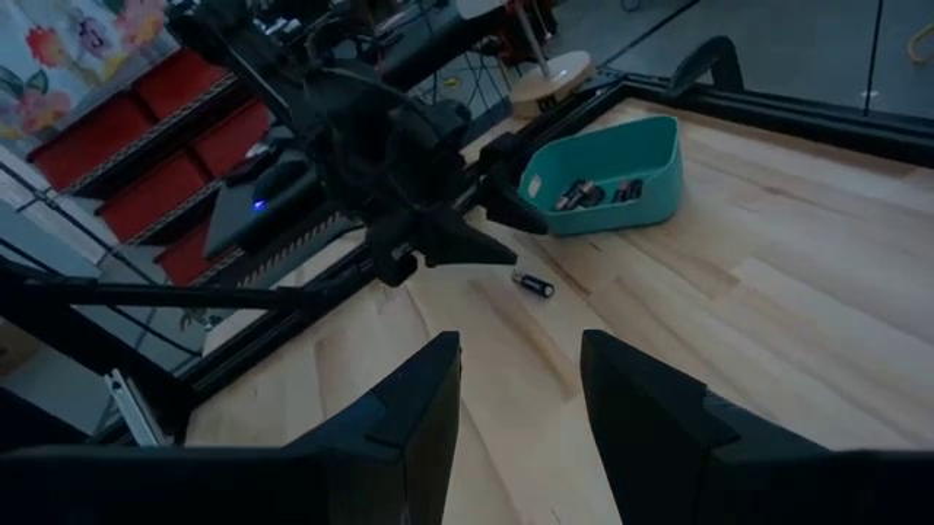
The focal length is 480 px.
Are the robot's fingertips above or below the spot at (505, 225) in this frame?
below

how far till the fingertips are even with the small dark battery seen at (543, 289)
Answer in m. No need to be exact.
0.31 m

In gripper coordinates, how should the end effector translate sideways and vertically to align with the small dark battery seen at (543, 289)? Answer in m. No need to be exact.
right 0.06 m, then down 0.12 m

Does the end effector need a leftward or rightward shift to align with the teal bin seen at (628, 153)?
right

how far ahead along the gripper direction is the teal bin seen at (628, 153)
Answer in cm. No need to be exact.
41 cm

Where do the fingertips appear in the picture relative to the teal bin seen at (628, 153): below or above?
below

